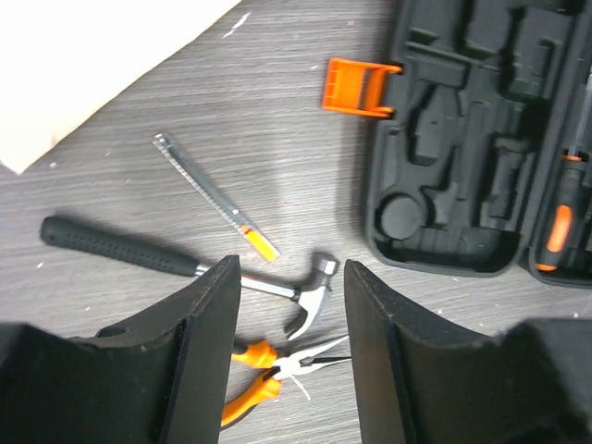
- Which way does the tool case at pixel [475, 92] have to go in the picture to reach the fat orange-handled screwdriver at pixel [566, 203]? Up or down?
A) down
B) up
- A
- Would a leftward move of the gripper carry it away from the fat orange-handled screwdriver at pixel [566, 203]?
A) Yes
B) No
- A
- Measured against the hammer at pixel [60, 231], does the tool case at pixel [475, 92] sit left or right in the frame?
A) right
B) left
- A
